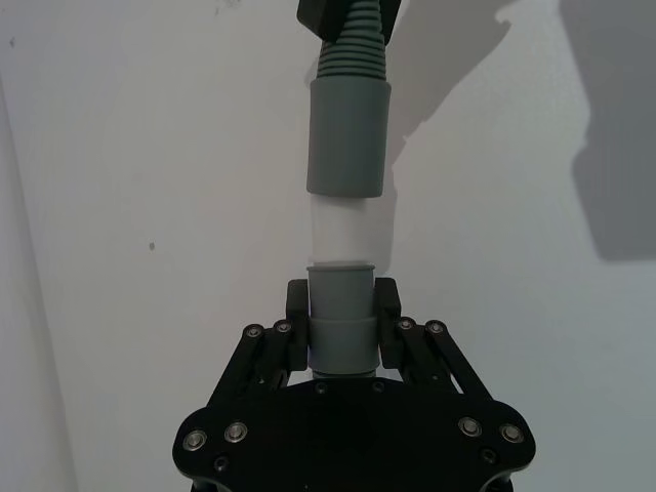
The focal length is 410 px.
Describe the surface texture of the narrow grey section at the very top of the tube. Ribbed with horizontal rings
depth check: the spot at <615, 388> vs the spot at <52, 193>, which is farther
Reply in plain English. Between the spot at <615, 388> and the spot at <52, 193>, the object deeper in the scene is the spot at <52, 193>.
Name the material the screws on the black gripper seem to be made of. Metal
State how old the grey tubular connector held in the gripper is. Can't tell its age from the photo.
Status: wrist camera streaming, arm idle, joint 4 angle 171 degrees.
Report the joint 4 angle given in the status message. 171 degrees
Now find how far the wider grey cuff at pixel <349, 138> is from the spot at <285, 89>. Reply in plain English. A string stretched from the spot at <285, 89> to the wider grey cuff at pixel <349, 138> would measure 12.4 centimetres.
